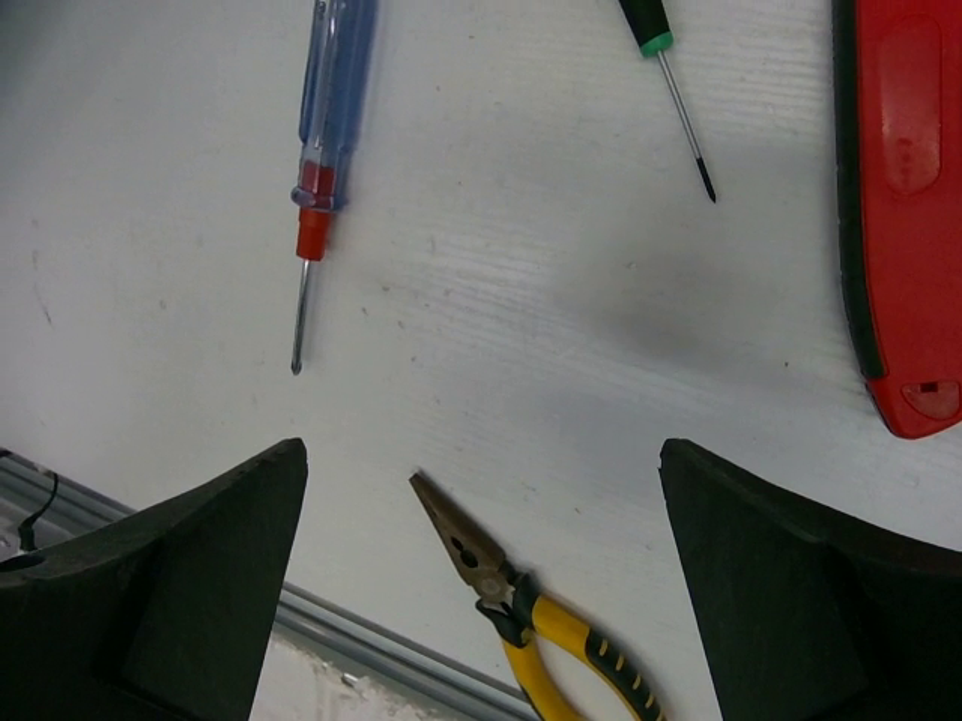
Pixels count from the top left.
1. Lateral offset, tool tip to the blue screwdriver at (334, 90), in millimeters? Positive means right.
-53
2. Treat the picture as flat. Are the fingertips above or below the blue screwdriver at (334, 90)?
below
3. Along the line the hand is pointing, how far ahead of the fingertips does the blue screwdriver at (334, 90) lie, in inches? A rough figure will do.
5
